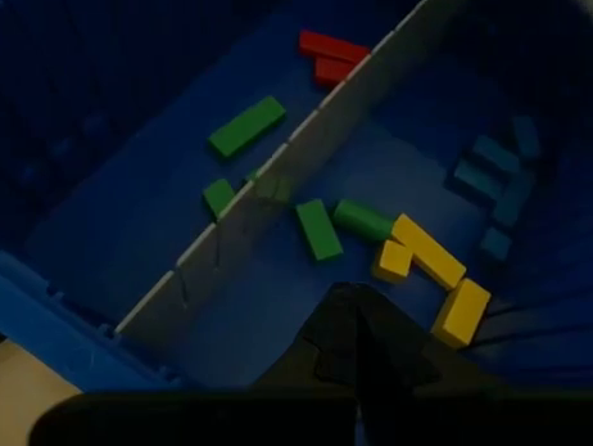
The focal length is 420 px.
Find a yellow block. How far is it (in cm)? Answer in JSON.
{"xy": [434, 258], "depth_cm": 42.2}
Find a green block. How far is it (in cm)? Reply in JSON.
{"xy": [263, 115], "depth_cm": 44.6}
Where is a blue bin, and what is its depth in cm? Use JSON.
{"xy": [75, 89], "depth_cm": 31.4}
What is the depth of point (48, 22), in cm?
26.0
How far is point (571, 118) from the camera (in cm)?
49.8
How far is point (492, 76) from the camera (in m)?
0.534
